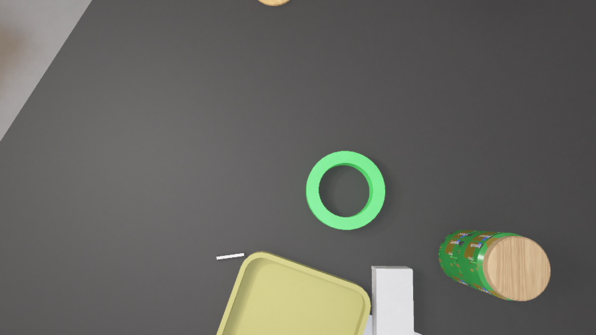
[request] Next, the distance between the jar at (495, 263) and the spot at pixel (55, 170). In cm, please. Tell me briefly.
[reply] The distance is about 58.6 cm.
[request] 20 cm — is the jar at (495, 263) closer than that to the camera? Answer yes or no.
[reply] no
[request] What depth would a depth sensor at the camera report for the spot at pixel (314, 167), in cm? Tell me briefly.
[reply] It's 54.2 cm away.
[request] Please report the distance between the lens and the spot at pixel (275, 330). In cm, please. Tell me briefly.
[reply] The depth is 53.3 cm.
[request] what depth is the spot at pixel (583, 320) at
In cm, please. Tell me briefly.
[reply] Somewhere near 54.6 cm.
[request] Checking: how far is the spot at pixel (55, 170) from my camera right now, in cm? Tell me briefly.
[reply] About 55.8 cm from the camera.
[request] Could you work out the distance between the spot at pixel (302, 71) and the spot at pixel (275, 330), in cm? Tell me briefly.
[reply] Approximately 37.3 cm.
